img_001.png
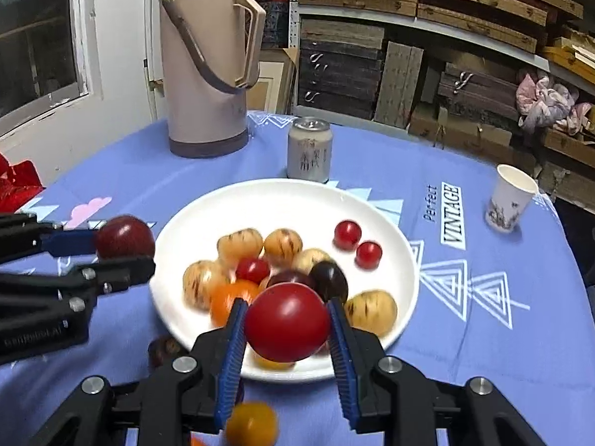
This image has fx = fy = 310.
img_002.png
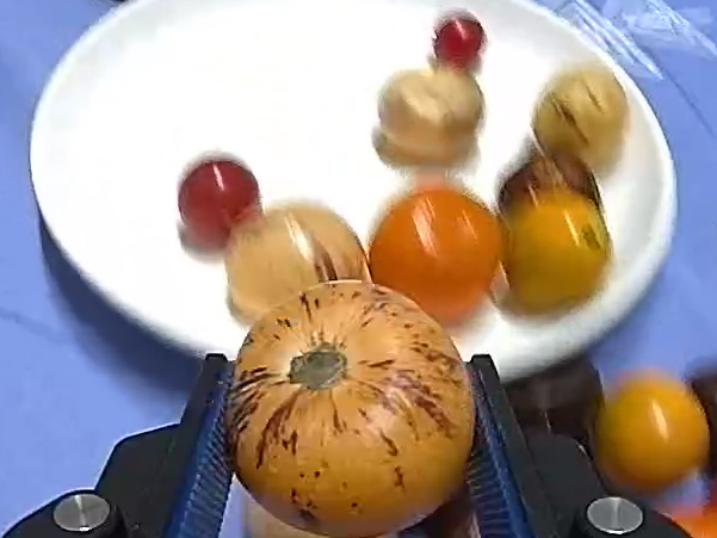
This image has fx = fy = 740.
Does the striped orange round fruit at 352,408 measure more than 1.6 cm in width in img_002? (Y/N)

Y.

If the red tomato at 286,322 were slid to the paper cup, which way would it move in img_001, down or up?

Up.

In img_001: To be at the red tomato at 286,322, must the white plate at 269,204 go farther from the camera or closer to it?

Closer.

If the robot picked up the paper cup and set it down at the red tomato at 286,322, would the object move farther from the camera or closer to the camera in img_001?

Closer.

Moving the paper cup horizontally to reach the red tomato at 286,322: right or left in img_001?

Left.

